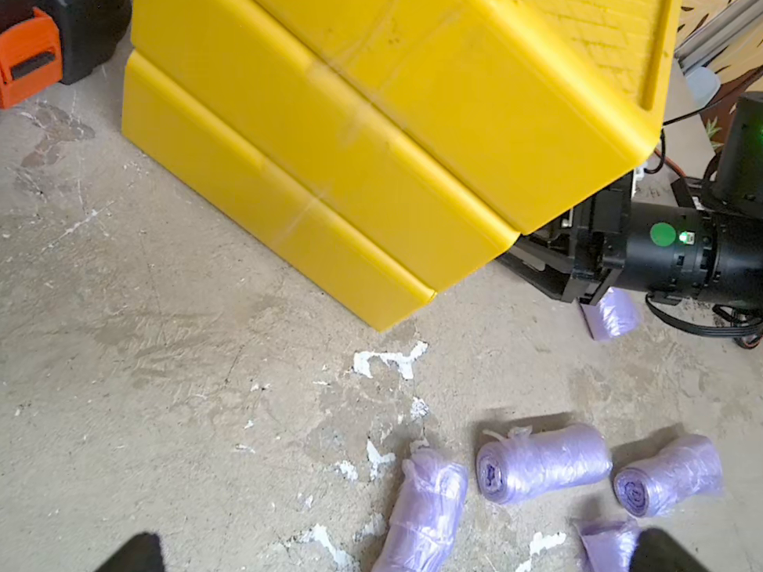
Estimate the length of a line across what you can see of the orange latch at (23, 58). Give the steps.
Physical size: about 3.6 cm
Endpoints: (10, 27), (37, 91)
Apparent size = sqrt((37 - 10)^2 + (91 - 27)^2) = 69 px
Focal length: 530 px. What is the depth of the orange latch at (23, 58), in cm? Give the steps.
Depth = focal length * physical size / apparent size = 530 * 3.6 / 69 = 27.7 cm
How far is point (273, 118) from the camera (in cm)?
24.8
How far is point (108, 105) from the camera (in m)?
0.330
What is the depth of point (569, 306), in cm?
46.9
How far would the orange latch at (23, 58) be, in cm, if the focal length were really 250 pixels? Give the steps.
Depth = focal length * physical size / apparent size = 250 * 3.6 / 69 = 13.0 cm
